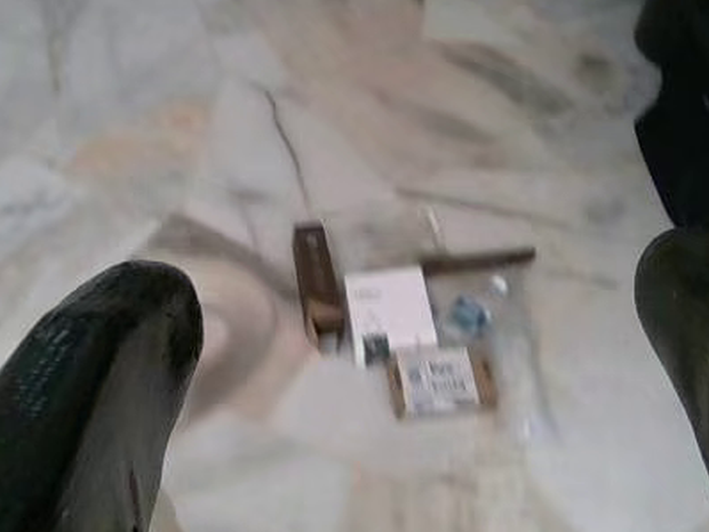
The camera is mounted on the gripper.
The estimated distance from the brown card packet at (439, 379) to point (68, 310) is 85.5 cm.
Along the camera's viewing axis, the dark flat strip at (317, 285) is 97.8 cm out.
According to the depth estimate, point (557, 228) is 113.1 cm from the camera.
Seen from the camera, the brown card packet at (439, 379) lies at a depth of 91.3 cm.
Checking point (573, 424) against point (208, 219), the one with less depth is point (573, 424).
